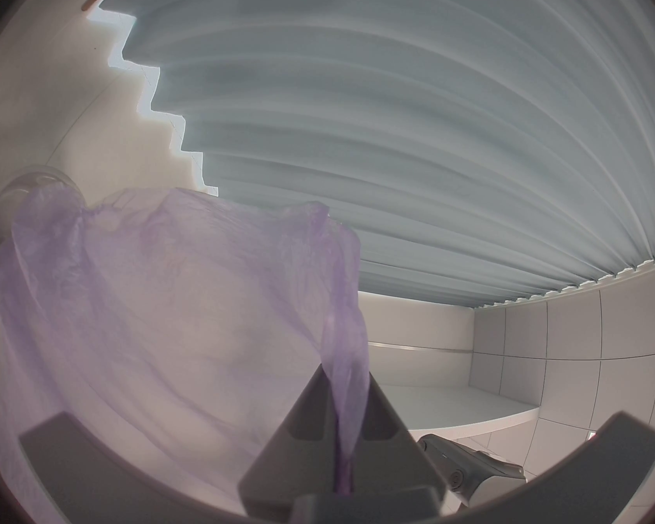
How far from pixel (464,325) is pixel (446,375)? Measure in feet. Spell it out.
two feet

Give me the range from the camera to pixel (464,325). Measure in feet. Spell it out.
seven feet

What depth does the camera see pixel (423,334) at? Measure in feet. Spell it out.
seven feet

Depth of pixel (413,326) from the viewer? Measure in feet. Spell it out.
seven feet

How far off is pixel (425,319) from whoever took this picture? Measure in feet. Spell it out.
seven feet

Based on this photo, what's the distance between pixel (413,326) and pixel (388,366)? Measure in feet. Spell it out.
two feet

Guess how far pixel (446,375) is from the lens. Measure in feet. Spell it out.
seven feet

